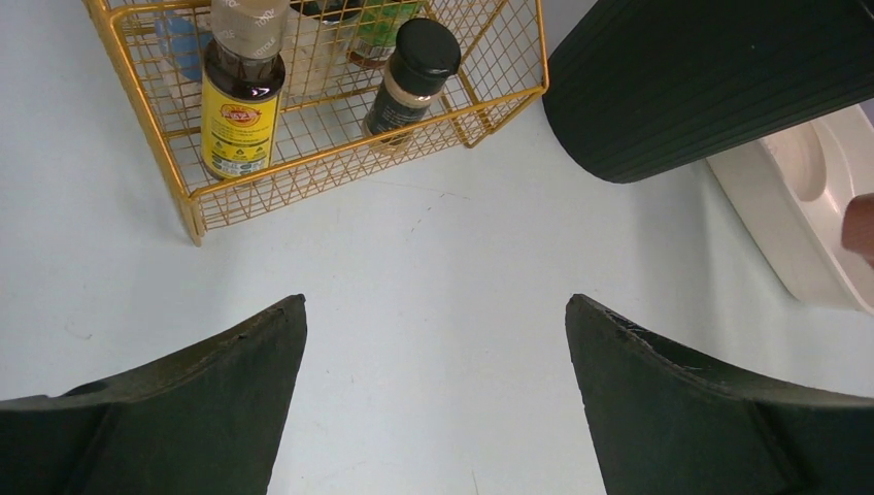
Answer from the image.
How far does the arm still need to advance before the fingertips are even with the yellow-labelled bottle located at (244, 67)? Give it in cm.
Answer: approximately 10.7 cm
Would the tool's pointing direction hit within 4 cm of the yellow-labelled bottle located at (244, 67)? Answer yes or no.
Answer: no
